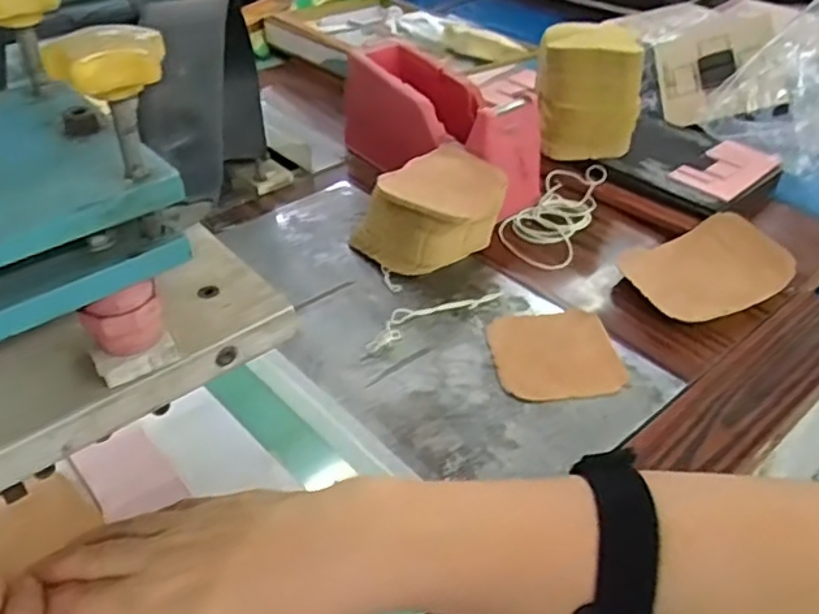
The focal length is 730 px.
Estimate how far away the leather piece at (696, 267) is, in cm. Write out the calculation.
Edge pixels: (645, 297), (777, 242)
True size ≈ 10.5 cm
Apparent size = √((777 − 645)² + (297 − 242)²) = 143 px
Distance = focal length × true size ÷ apparent size = 730 × 10.5 ÷ 143 = 53.6 cm
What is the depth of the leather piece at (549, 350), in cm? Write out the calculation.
Edge pixels: (494, 364), (616, 351)
True size ≈ 8.0 cm
Apparent size = √((616 − 494)² + (364 − 351)²) = 123 px
Distance = focal length × true size ÷ apparent size = 730 × 8.0 ÷ 123 = 47.5 cm
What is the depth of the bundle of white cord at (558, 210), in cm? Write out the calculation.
Edge pixels: (596, 163), (543, 270)
True size ≈ 10.0 cm
Apparent size = √((596 − 543)² + (270 − 163)²) = 119 px
Distance = focal length × true size ÷ apparent size = 730 × 10.0 ÷ 119 = 61.3 cm
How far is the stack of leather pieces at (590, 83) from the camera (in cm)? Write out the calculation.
Edge pixels: (585, 22), (585, 160)
True size ≈ 12.3 cm
Apparent size = 160 − 22 = 138 px
Distance = focal length × true size ÷ apparent size = 730 × 12.3 ÷ 138 = 65.1 cm
